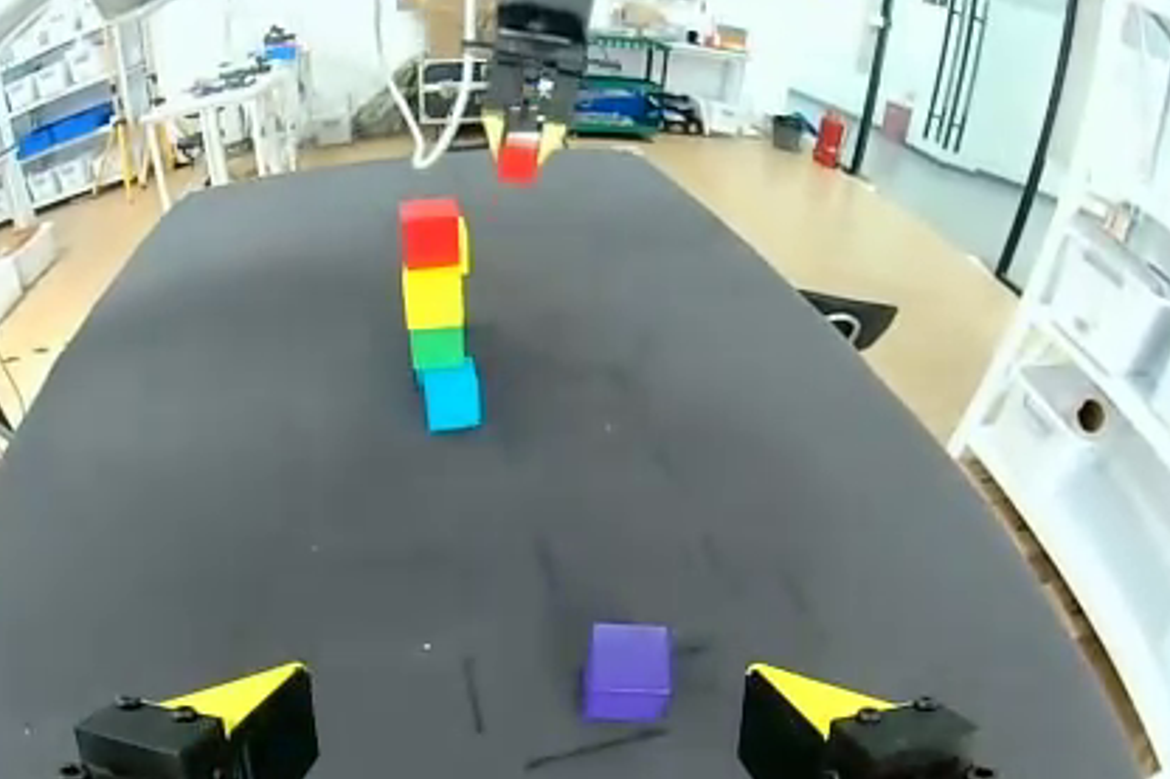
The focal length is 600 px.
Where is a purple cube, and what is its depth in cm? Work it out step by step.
Pixel: (631, 670)
Edges: (582, 669), (672, 677)
Size in the image = √((672 - 582)² + (677 - 669)²) = 90 px
Real size ≈ 3.3 cm
Distance = focal length × real size / size in the image = 600 × 3.3 / 90 = 22.0 cm
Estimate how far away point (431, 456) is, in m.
0.326
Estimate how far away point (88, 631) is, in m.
0.228
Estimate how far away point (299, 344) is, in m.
0.405
